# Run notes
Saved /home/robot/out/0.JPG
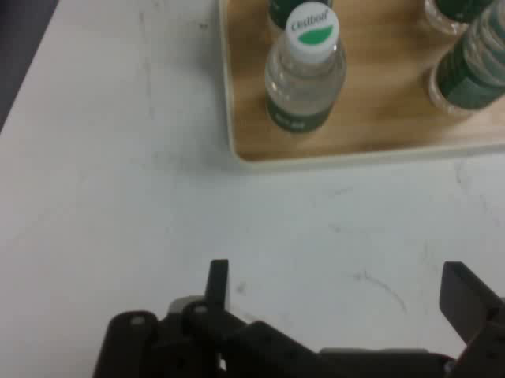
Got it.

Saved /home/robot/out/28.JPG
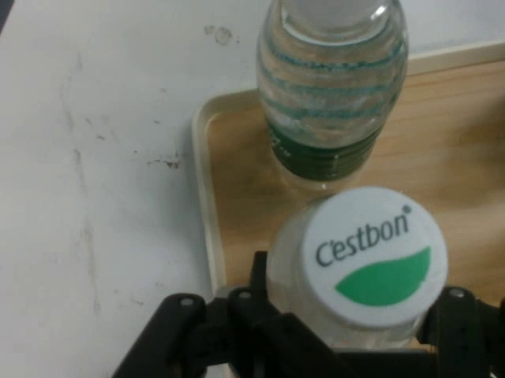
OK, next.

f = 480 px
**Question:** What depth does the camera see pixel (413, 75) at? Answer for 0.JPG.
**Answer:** 46.0 centimeters

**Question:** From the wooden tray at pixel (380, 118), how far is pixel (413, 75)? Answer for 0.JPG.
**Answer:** 5.3 centimeters

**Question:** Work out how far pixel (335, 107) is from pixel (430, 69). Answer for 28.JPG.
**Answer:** 15.8 centimeters

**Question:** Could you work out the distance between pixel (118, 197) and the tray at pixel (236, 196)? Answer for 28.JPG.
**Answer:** 7.8 centimeters

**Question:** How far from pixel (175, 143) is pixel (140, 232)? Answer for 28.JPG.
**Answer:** 6.2 centimeters

